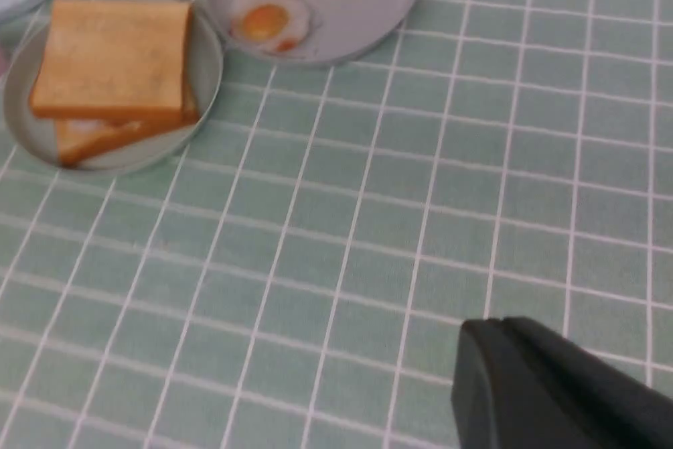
Is the bread slice near (112, 71) more than 2 inches in width? Yes.
